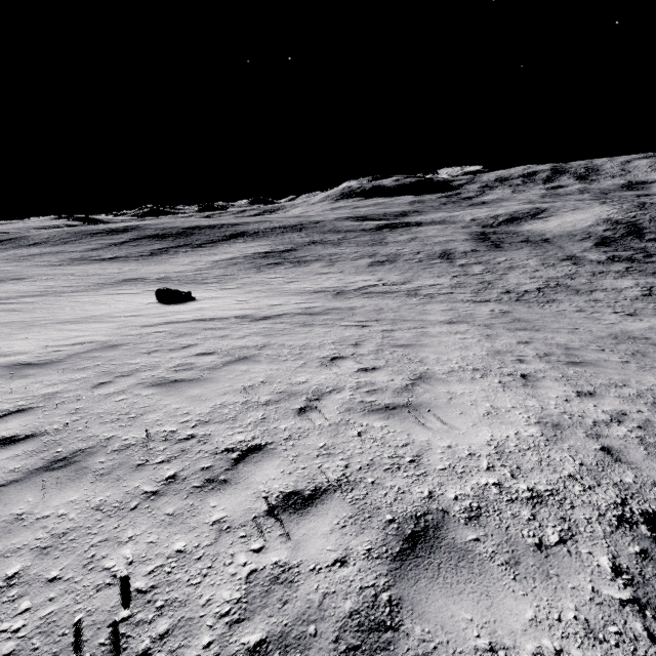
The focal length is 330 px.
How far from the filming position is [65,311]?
49.5 feet

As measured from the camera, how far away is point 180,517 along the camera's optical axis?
3.09 metres

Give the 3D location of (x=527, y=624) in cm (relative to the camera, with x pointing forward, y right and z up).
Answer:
(218, 132, -197)

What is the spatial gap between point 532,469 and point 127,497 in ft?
14.4

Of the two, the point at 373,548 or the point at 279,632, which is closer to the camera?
the point at 279,632

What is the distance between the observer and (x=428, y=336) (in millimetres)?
10383

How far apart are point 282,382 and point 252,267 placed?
105ft

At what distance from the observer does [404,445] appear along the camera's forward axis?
4.22 metres

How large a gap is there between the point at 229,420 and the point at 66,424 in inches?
92.0

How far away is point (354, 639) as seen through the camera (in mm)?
2111

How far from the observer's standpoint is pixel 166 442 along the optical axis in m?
4.30

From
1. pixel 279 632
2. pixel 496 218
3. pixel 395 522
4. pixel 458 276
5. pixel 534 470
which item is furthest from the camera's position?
pixel 496 218

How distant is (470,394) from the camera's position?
5.88 meters

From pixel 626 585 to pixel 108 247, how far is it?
6982 cm

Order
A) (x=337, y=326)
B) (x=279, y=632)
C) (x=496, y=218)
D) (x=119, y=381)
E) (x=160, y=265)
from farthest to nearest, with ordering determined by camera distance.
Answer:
1. (x=496, y=218)
2. (x=160, y=265)
3. (x=337, y=326)
4. (x=119, y=381)
5. (x=279, y=632)

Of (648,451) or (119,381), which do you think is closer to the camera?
(648,451)

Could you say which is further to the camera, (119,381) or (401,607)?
(119,381)

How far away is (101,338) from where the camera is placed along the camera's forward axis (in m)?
9.88

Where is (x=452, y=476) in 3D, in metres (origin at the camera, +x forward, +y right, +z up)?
(3.62, 1.37, -1.63)

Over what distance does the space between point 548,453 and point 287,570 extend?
3398mm

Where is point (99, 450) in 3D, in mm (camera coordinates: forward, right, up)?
(4129, -2871, -1542)

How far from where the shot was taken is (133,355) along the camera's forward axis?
821 cm

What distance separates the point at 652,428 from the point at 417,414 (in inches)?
137
